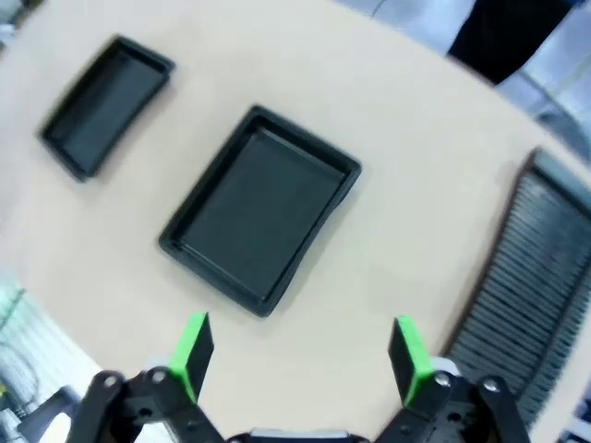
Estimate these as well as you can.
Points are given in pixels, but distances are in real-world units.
Please compute the straight-line distance between point (227, 228) and point (409, 77). Use a full sentence.
A straight line from point (227, 228) to point (409, 77) would be 29.4cm long.
Distance from point (225, 76) to the blurred rack near (517, 305)? Use a full sentence.
Between the blurred rack near (517, 305) and point (225, 76), the distance is 44.9cm.
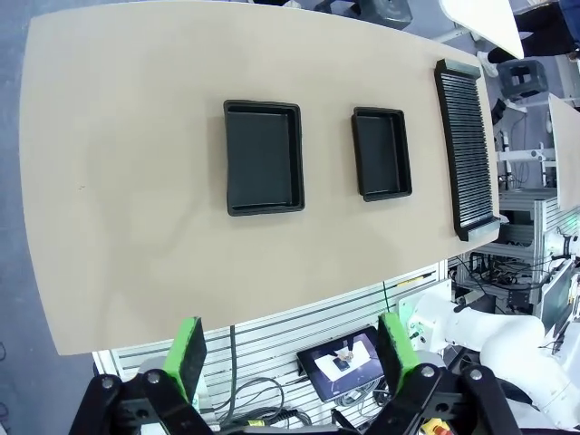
Please compute the straight-line distance between point (501, 239) and the larger tray near (264, 157). Use a full sentence.
A straight line from point (501, 239) to the larger tray near (264, 157) would be 225.8cm long.
Distance from point (346, 259) to point (531, 254)? Tell me briefly.
Between point (531, 254) and point (346, 259), the distance is 149.2cm.
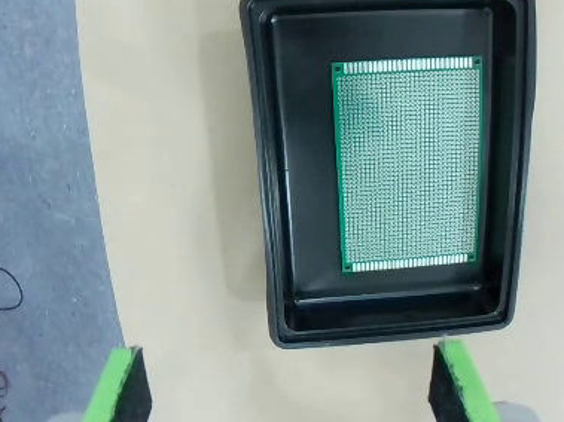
Please compute the straight-line distance between the BCB near (408, 162) and point (433, 28). Use a full sentence.
A straight line from the BCB near (408, 162) to point (433, 28) would be 7.2cm long.
Distance from point (494, 296) to point (101, 82)? Tell me briefly.
Between point (101, 82) and point (494, 296), the distance is 24.8cm.
